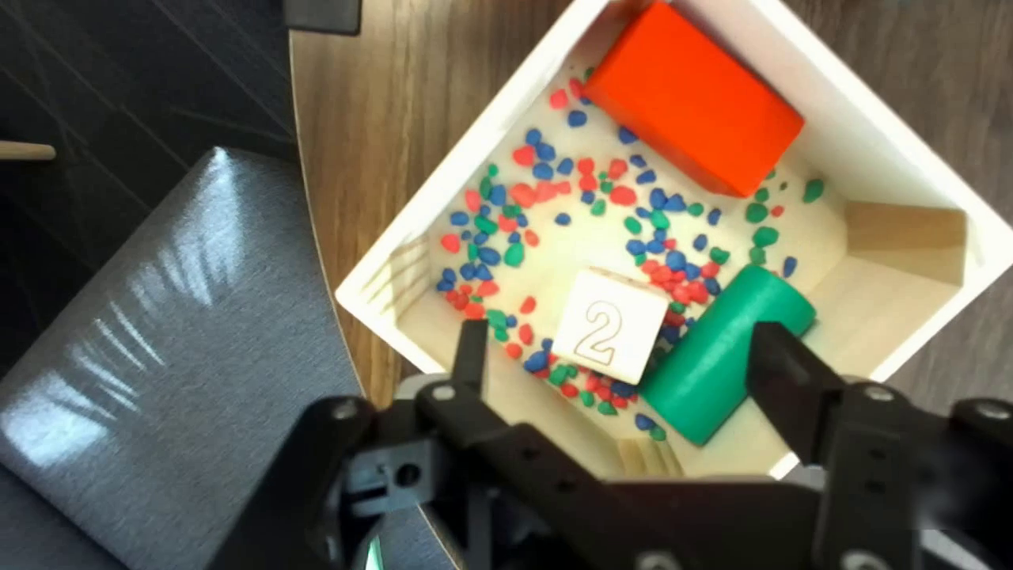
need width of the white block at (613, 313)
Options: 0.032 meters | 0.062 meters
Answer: 0.032 meters
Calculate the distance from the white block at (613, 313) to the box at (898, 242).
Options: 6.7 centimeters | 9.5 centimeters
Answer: 9.5 centimeters
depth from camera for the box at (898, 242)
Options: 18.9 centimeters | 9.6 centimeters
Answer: 18.9 centimeters
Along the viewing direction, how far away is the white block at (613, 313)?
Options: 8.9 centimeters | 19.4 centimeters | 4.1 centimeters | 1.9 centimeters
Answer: 19.4 centimeters
